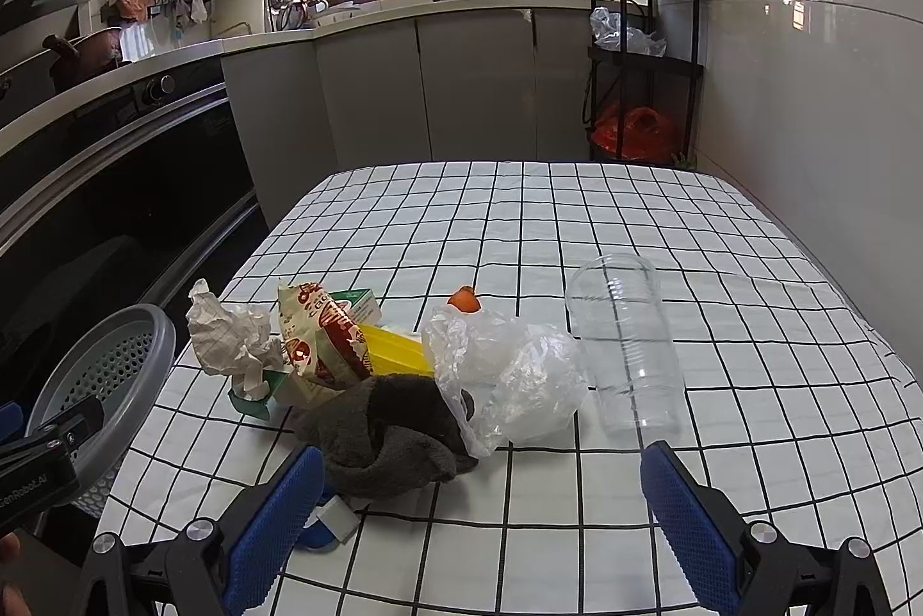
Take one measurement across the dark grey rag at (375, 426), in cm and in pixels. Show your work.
Physical size ≈ 5.4 cm
Edge pixels: (354, 385), (408, 490)
Size in the image = √((408 − 354)² + (490 − 385)²) = 118 px
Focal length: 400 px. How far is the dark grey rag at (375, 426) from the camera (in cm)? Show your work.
Distance from the camera = focal length × physical size ÷ size in the image = 400 × 5.4 ÷ 118 = 18.3 cm
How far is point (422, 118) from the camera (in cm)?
112.3
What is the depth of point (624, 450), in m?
0.214
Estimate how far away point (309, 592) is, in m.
0.161
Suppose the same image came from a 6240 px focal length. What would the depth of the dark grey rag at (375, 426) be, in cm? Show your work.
Distance from the camera = focal length × physical size ÷ size in the image = 6240 × 5.4 ÷ 118 = 285.6 cm
